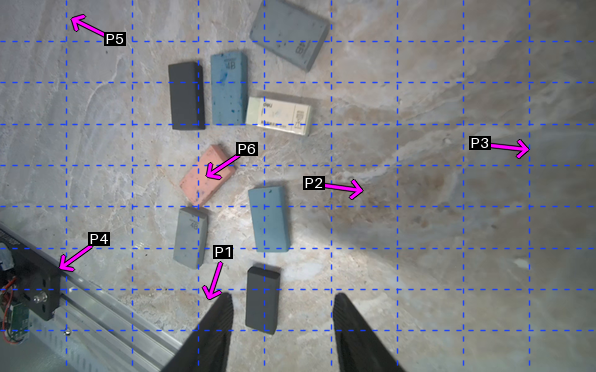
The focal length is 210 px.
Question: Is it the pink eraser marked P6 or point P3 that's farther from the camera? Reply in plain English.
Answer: The pink eraser marked P6 is farther.

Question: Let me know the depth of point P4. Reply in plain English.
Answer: Roughly 0.254 meters from the viewpoint.

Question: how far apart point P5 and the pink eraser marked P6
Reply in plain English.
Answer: About 0.196 meters, straight-line.

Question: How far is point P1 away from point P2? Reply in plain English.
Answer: My estimate is 0.157 meters.

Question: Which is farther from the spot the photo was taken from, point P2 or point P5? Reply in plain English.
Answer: My answer is point P5.

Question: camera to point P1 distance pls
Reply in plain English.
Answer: The depth is 0.189 meters.

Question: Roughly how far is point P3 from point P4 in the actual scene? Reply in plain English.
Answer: That's roughly 0.437 meters.

